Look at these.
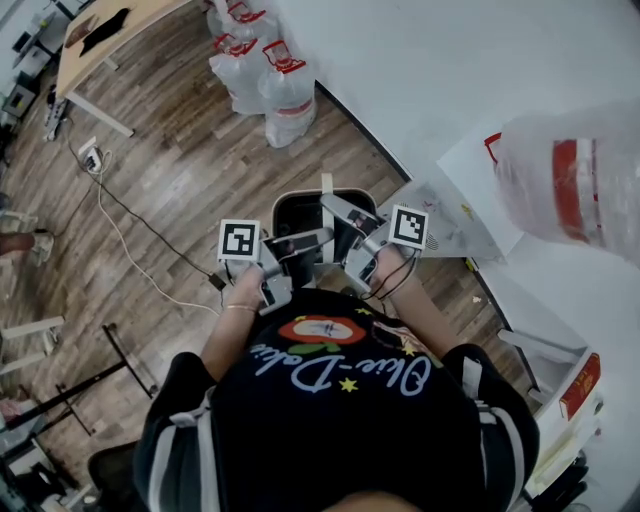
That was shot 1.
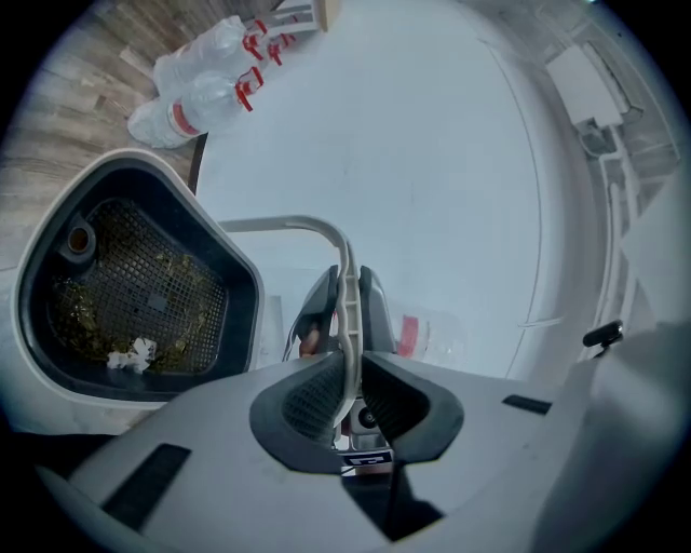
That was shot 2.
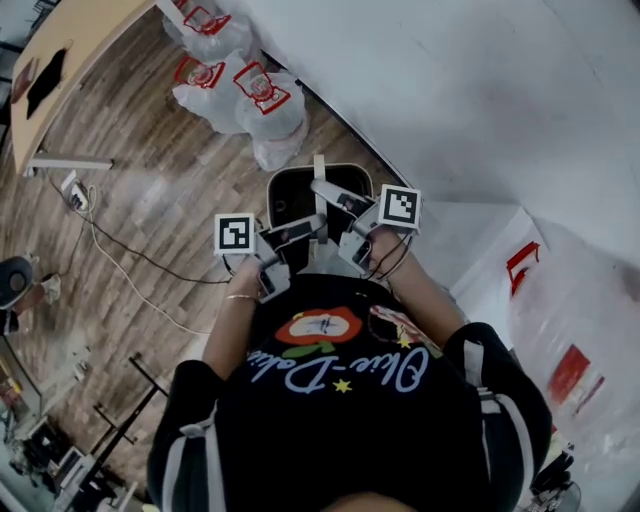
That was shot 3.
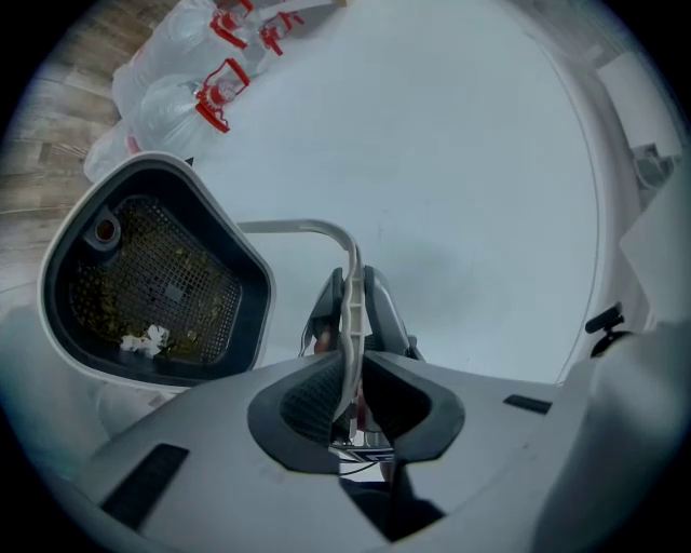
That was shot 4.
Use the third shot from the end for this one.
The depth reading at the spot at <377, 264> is 66.4cm.
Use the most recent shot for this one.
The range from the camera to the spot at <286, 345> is 49.2cm.
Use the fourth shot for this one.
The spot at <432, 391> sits 5.8cm from the camera.
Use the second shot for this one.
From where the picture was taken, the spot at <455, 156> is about 58.9cm away.
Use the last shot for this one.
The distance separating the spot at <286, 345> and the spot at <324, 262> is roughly 29.9cm.
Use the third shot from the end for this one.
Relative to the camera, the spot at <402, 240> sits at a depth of 65.0cm.
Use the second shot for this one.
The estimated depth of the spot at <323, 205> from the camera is 63.1cm.
